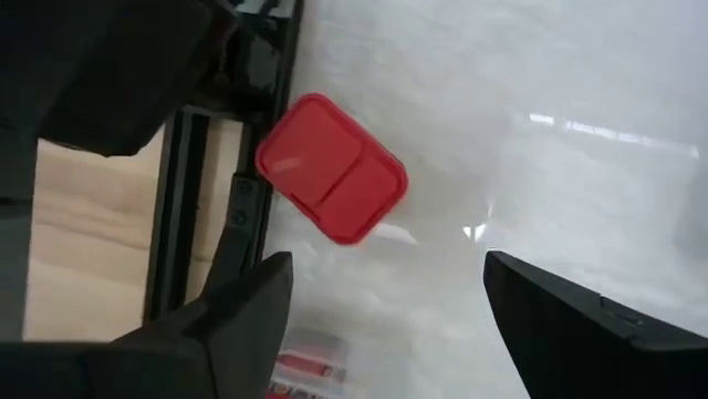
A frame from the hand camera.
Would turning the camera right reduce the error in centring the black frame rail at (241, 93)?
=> No.
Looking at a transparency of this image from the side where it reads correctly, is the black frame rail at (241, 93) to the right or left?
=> Left.
